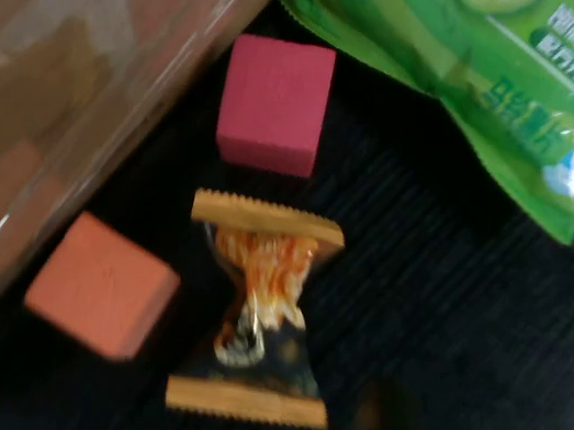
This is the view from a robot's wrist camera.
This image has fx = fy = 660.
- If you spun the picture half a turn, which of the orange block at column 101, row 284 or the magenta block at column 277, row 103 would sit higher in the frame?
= the orange block
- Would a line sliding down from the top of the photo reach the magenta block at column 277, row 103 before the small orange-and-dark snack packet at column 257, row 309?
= yes
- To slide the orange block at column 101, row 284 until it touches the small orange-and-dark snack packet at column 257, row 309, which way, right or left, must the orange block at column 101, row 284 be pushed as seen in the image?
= right
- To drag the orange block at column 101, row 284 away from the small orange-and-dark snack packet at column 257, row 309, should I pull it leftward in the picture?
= yes
